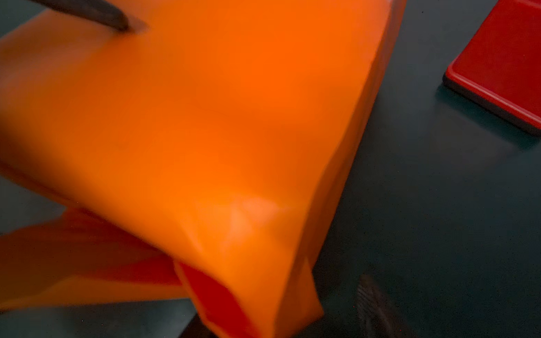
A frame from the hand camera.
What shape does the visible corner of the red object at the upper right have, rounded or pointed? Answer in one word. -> Rounded
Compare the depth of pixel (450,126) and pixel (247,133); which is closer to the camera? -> Pixel (247,133)
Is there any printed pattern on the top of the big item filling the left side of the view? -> No, its top looks plain and smooth, with no printed pattern visible.
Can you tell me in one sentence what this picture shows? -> A close-up of a bright orange, folded, plastic-looking item on a dark surface, with part of a red object at the upper right.
